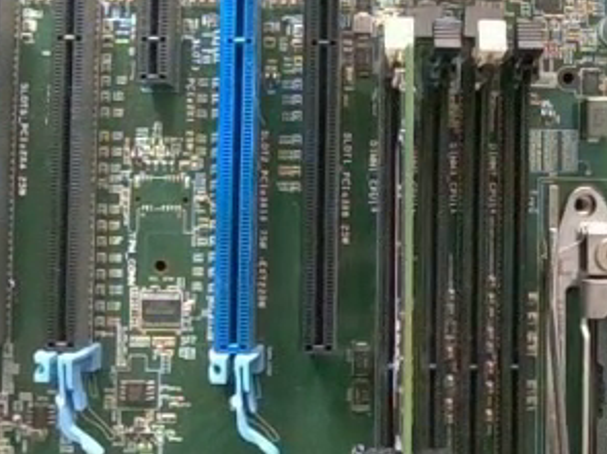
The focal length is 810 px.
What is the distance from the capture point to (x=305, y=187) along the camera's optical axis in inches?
7.98

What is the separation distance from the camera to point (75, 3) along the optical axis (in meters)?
0.200

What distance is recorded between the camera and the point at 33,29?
0.207m

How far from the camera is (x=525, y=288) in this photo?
20.2 centimetres

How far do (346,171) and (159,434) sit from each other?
81 millimetres

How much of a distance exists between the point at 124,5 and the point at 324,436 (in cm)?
12.0

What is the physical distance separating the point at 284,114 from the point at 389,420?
8.1 centimetres

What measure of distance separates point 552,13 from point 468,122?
3.6cm

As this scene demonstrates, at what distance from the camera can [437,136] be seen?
0.201 metres

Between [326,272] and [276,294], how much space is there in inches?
0.57

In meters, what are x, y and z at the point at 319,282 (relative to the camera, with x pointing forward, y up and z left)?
(0.201, -0.013, -0.004)

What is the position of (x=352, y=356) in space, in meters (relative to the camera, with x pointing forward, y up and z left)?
(0.206, -0.032, -0.013)

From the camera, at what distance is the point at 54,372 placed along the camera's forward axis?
19.8cm

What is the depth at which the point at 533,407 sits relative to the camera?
0.665 feet

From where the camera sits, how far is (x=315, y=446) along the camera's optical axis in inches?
8.17

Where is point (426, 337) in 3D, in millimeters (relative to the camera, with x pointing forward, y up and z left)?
(203, -28, -31)

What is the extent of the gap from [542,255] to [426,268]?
0.097ft

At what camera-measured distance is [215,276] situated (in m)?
0.200
